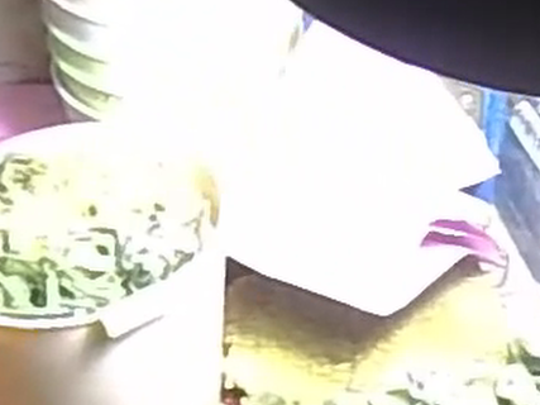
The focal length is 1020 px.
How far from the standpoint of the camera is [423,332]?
0.466m

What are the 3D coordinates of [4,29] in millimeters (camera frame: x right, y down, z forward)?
(-140, -94, 585)

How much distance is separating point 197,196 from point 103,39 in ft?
0.251

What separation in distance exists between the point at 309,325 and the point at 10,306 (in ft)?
0.474

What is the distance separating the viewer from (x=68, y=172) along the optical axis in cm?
43.9

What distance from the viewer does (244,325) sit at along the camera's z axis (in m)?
0.501

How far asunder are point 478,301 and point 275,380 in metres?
0.104

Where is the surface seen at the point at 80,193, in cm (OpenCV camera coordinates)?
(-7.3, -0.4, 42.8)

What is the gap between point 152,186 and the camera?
0.444m

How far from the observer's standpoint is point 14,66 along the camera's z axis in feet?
1.947

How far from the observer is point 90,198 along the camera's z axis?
42.6cm

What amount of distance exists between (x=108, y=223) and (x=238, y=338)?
10.6 centimetres

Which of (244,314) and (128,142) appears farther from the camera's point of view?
(244,314)

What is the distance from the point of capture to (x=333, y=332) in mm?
480

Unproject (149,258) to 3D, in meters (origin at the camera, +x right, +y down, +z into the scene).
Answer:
(-0.043, 0.020, 0.393)

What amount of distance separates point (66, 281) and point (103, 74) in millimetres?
102

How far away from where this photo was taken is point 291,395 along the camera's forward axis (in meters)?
0.464

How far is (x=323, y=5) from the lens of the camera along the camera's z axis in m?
0.195
